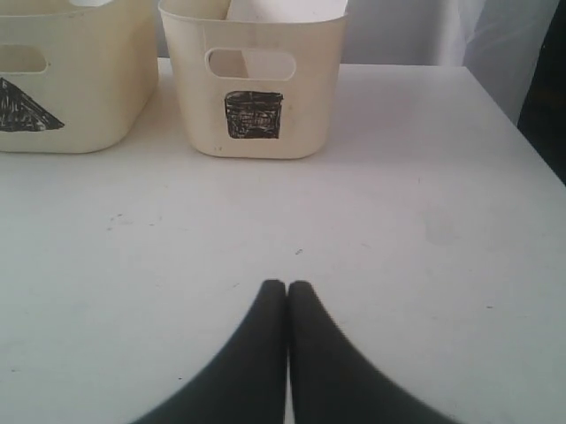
1. Give the pixel coordinates of any square bin.
(309, 97)
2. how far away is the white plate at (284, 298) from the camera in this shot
I don't see the white plate anywhere in the frame.
